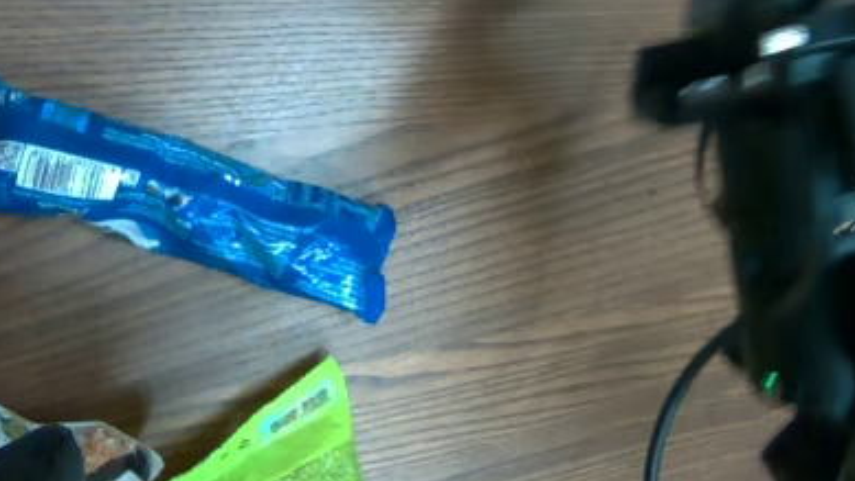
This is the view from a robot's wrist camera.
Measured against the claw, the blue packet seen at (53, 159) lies left.
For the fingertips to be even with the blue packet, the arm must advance 8 inches.
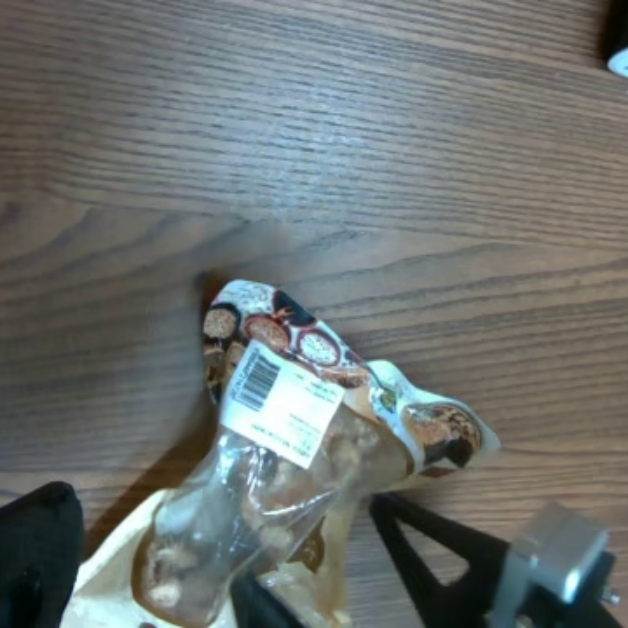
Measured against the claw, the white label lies left.
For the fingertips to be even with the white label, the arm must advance 5 inches.
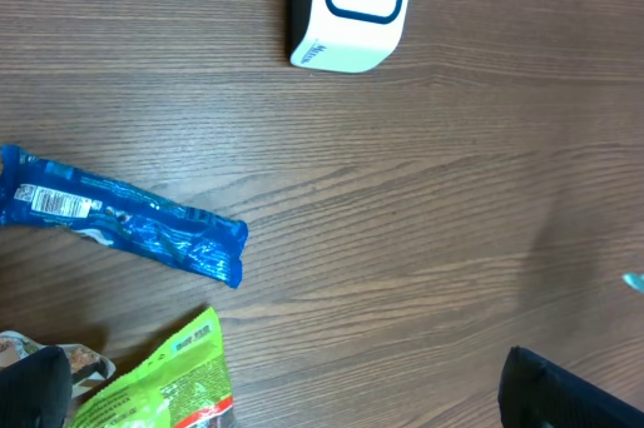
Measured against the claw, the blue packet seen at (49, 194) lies left.
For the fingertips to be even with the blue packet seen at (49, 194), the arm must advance 8 inches.
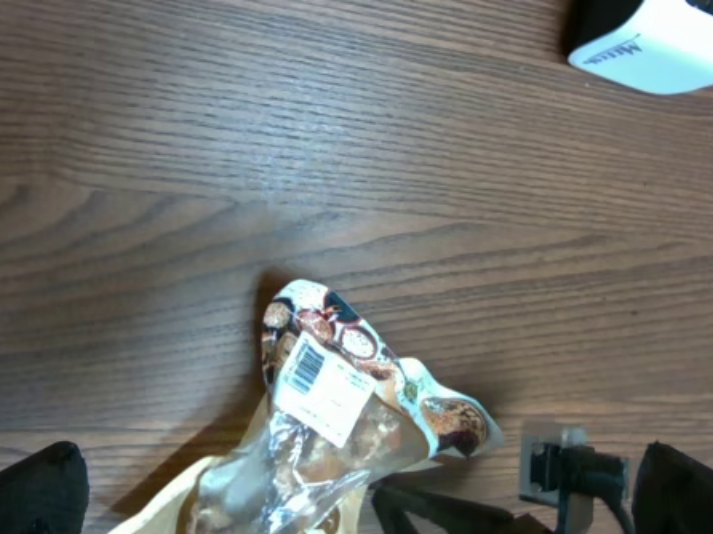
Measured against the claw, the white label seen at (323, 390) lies left.
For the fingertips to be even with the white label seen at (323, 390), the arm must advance 5 inches.
